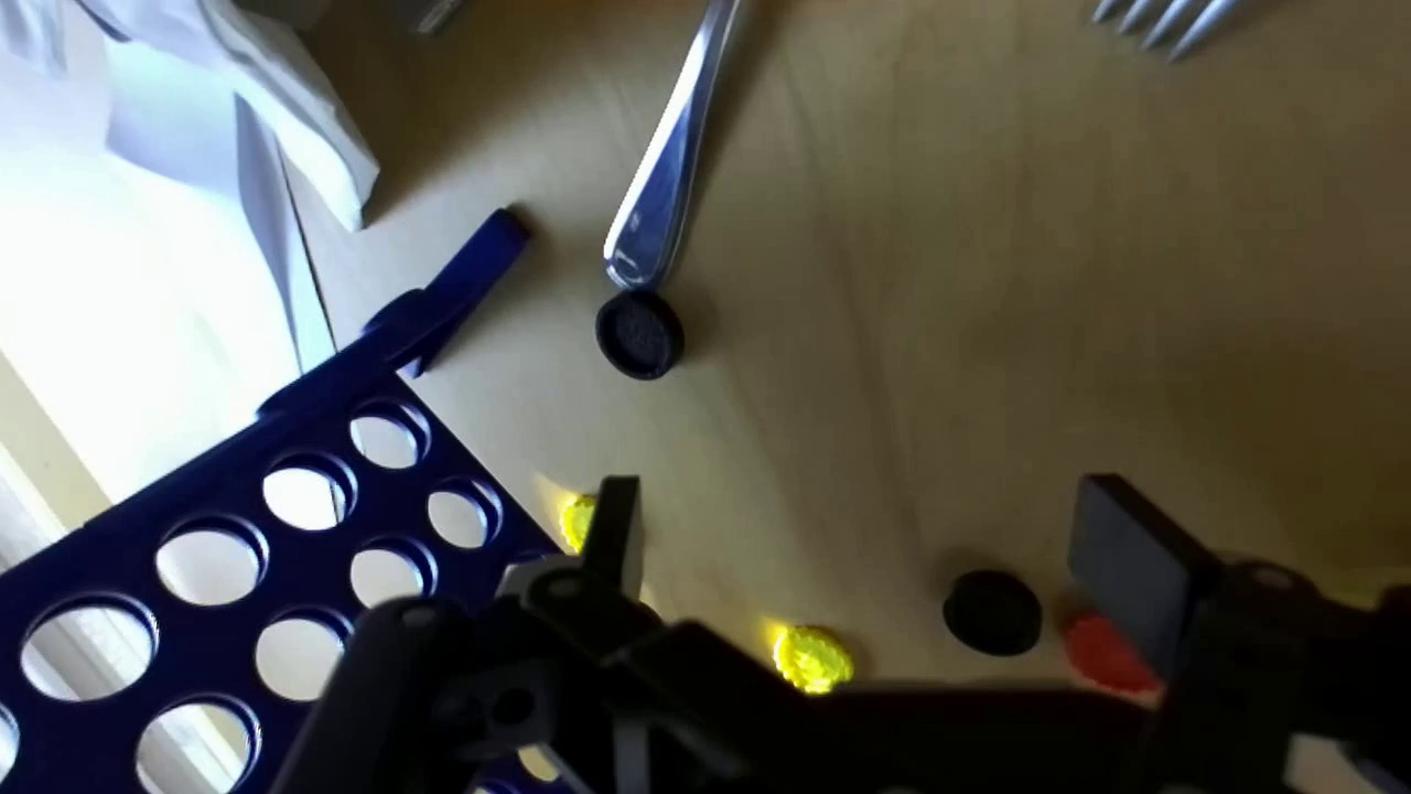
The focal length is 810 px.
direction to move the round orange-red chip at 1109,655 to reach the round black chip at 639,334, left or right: left
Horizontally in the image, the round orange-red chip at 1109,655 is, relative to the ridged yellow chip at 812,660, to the right.
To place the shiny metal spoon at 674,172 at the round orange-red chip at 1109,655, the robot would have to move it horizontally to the right in the image.
